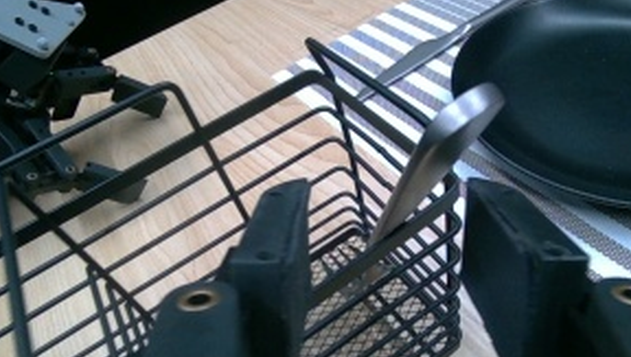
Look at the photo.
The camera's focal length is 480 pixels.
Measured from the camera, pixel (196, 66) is 18 inches away.
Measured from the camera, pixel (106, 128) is 16 inches away.
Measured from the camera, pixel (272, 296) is 3 inches away.
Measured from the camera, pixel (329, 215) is 11 inches away.
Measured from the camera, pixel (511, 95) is 12 inches away.
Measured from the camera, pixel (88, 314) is 11 inches away.
